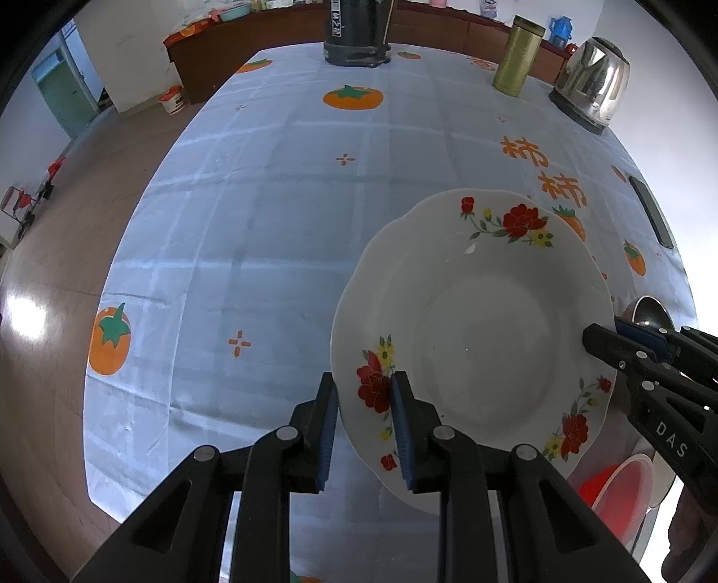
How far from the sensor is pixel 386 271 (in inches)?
5.06

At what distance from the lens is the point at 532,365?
14.4 centimetres

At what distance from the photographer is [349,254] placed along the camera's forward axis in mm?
236

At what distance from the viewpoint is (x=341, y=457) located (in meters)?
0.183

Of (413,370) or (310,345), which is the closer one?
(413,370)

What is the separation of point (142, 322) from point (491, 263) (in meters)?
0.310

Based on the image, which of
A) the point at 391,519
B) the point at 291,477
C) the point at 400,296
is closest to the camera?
the point at 291,477

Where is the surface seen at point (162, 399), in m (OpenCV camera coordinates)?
(-0.180, 0.082, 0.192)

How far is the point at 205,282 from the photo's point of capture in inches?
8.96

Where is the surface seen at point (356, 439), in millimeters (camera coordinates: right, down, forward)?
(-2, 56, 109)

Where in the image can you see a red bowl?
(615,489)

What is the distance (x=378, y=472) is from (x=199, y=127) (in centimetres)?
50.3

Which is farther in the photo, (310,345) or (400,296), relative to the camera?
(310,345)

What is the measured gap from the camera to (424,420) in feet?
0.282

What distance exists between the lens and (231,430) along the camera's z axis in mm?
187

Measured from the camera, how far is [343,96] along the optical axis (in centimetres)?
32.7

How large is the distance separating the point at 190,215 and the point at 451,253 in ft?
0.908

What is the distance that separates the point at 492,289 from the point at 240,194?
0.262 meters

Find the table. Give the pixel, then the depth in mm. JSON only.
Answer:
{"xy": [313, 202], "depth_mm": 255}
